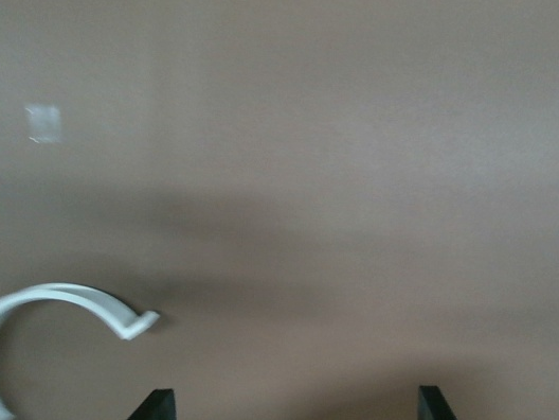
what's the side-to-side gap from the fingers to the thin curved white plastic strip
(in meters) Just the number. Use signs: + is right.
-0.168
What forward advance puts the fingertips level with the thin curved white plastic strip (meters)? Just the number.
0.202
